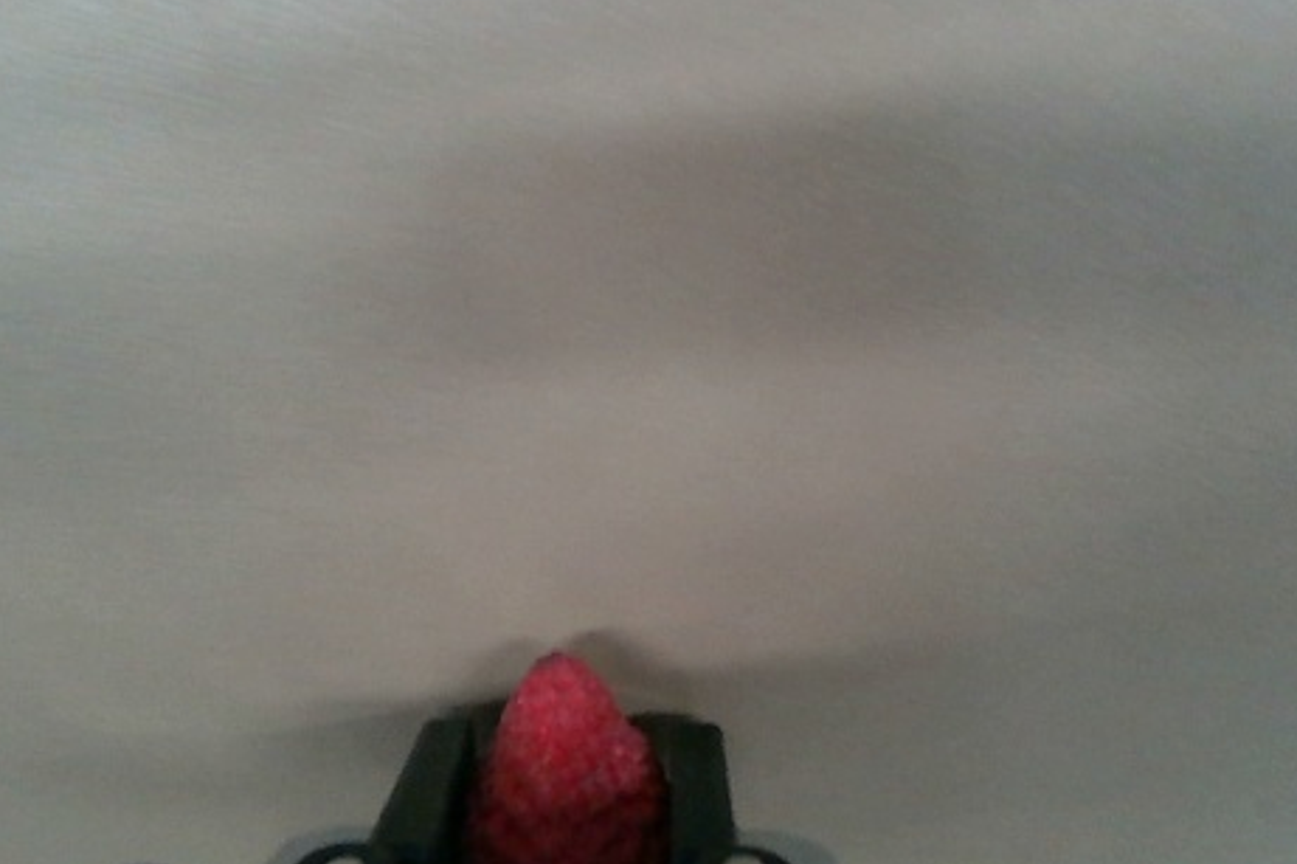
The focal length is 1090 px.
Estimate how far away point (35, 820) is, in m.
0.165
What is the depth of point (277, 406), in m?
0.147
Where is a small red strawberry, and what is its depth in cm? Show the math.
Pixel: (569, 797)
Opposite edges: (471, 809), (665, 818)
Size in the image = √((665 - 471)² + (818 - 809)²) = 194 px
Physical size ≈ 2.5 cm
Depth = focal length × physical size / size in the image = 1090 × 2.5 / 194 = 14.0 cm
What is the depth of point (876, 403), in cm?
14.7
